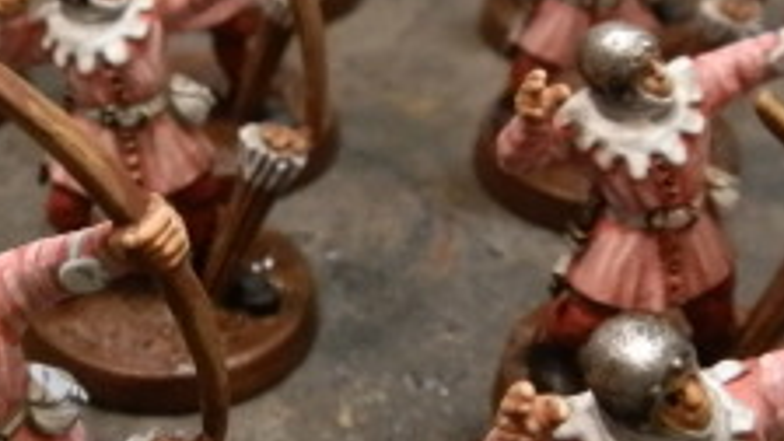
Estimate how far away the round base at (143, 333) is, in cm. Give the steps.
Endpoints: (33, 355), (307, 257)
True span ≈ 2.4 cm
Span in pixels = √((307 - 33)² + (355 - 257)²) = 291 px
Focal length ≈ 1520 px
Distance = focal length × true span / span in pixels = 1520 × 2.4 / 291 = 12.5 cm
